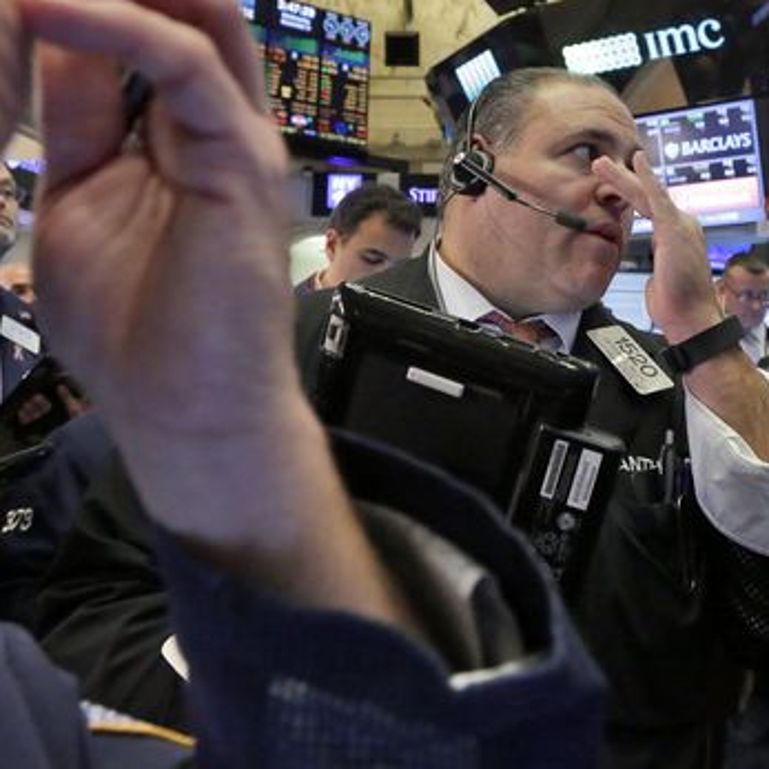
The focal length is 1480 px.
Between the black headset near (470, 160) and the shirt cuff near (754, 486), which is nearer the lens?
the shirt cuff
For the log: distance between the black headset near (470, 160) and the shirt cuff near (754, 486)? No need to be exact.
0.4 metres
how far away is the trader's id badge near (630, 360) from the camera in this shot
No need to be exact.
1.3 metres
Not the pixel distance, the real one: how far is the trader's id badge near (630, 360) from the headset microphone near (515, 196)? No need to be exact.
0.2 metres
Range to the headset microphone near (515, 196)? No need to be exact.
1.4 metres
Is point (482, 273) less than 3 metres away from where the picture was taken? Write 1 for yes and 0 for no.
1
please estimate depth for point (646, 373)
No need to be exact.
1.3 metres
